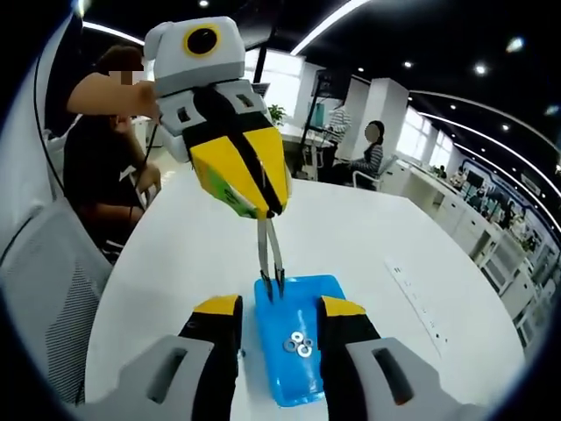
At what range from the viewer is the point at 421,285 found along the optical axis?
33.2 cm

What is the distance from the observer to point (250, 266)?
31.5 centimetres

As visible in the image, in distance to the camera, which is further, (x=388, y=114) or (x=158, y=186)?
(x=388, y=114)

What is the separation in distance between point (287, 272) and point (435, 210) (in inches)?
160.66

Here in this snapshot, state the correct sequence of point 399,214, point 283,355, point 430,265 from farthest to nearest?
point 399,214
point 430,265
point 283,355

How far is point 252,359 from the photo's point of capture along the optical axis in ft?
0.580

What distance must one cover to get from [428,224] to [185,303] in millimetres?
952

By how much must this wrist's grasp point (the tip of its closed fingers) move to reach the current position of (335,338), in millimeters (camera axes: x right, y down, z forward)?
(19, -8, -61)

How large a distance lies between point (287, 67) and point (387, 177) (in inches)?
128.73

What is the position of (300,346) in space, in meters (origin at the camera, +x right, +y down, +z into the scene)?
(0.025, 0.174, 0.199)

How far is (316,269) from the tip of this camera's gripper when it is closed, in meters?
0.227

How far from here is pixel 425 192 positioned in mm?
2573

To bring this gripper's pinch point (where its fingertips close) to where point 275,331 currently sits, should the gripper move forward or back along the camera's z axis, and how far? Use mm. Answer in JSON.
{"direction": "forward", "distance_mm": 90}

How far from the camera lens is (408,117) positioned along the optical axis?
12.394ft

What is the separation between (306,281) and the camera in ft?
0.824

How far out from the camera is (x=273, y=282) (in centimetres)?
23.7

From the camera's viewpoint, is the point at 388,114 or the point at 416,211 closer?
the point at 416,211

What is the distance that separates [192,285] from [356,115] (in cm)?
492.7

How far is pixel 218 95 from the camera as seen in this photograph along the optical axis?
117mm

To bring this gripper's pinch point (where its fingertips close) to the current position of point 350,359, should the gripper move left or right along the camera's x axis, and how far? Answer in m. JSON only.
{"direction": "right", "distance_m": 0.021}

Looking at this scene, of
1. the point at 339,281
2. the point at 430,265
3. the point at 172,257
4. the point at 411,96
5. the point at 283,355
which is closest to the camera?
the point at 283,355

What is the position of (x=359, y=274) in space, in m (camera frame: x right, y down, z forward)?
(0.162, 0.126, 0.344)

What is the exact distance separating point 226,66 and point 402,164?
10.898ft

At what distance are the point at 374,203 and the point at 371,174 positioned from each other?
1.392m

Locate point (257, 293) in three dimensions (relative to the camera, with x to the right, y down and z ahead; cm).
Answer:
(-3.0, 9.9, 21.5)

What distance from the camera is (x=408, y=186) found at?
2452 mm

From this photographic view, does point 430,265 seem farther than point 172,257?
Yes
